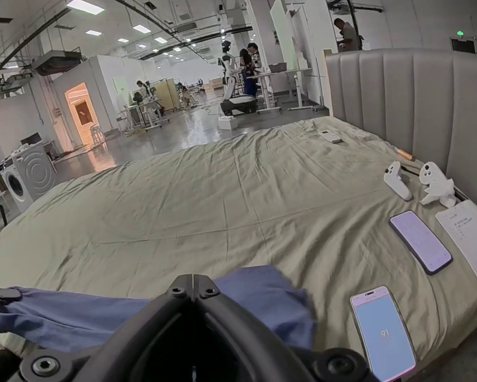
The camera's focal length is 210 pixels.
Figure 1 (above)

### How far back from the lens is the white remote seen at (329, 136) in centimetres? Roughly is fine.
86

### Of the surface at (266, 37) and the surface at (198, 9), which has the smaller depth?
surface at (266, 37)

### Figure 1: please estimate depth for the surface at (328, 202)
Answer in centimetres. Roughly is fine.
51

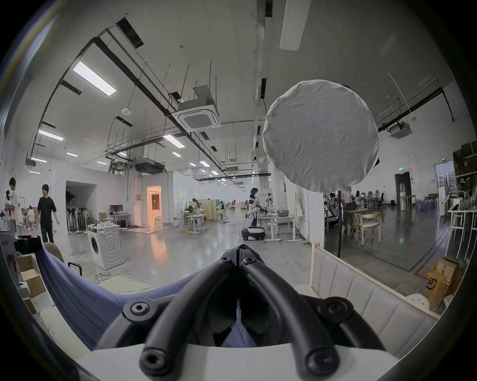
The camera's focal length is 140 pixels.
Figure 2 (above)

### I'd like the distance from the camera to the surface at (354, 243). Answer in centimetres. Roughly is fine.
250

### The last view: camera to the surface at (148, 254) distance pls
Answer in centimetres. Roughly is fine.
288

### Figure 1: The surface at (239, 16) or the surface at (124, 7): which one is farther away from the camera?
surface at (239, 16)

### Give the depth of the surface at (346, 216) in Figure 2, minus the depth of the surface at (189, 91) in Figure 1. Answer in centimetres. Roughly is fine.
-312

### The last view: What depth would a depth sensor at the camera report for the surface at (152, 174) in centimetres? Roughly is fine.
701

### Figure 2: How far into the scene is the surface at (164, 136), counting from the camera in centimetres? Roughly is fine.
387

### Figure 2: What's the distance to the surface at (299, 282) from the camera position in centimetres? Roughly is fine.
162

